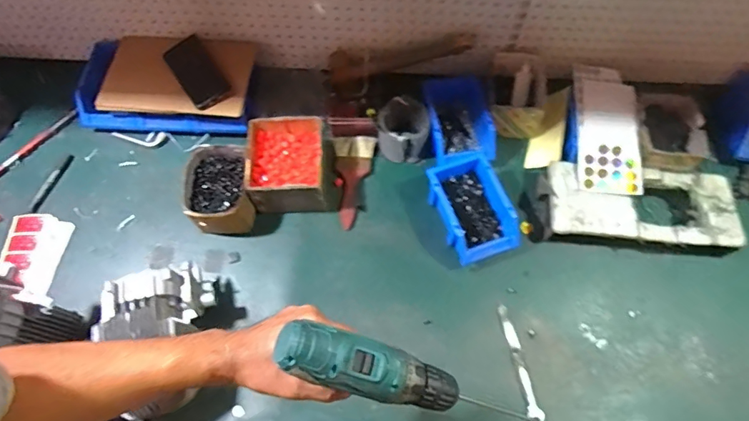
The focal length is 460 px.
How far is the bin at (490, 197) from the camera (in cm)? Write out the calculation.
Endpoints: (450, 161), (493, 256)
Real size ~ 19.1 cm
Size in pixels = sqrt((493 - 450)**2 + (256 - 161)**2) = 104 px
Depth = focal length * real size / size in pixels = 460 * 19.1 / 104 = 84.5 cm
